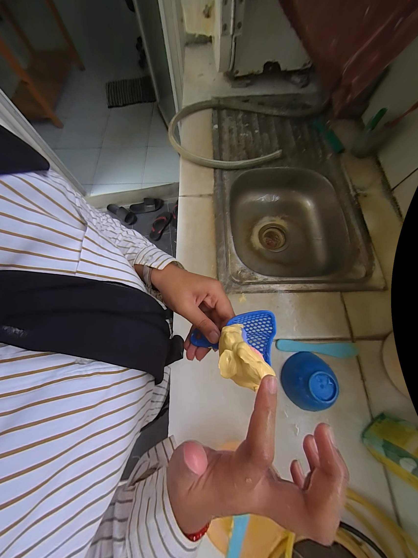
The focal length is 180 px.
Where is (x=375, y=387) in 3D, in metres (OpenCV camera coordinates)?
(0.331, 0.216, 0.365)

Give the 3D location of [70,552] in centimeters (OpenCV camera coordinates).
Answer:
(-9.7, 19.1, 12.8)

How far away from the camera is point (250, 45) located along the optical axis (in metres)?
0.55

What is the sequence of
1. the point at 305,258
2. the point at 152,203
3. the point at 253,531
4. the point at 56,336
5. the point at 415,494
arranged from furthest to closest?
1. the point at 152,203
2. the point at 305,258
3. the point at 415,494
4. the point at 253,531
5. the point at 56,336

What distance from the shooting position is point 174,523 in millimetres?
143

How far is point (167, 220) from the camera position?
1.37 meters

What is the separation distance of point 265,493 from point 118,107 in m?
2.32

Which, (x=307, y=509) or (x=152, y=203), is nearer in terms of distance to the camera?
(x=307, y=509)

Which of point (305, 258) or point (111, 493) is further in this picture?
point (305, 258)

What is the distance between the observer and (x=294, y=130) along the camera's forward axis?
1.891 ft

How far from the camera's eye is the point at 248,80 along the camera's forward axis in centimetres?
62.9

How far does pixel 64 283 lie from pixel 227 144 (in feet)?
2.09

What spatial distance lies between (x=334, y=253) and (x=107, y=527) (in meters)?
0.64

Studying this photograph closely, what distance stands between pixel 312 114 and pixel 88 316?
2.746 ft

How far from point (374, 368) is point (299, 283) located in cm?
22.1

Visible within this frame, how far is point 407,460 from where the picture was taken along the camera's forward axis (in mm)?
263

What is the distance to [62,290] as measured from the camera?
13.9 centimetres

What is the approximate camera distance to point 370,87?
51.6cm

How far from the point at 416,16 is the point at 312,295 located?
0.42 meters

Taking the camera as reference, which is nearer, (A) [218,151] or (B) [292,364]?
(B) [292,364]

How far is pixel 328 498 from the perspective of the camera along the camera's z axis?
102 millimetres

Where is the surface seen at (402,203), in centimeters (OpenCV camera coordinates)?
(50.4, -19.7, 47.5)

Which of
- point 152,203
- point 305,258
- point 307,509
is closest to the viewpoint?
point 307,509
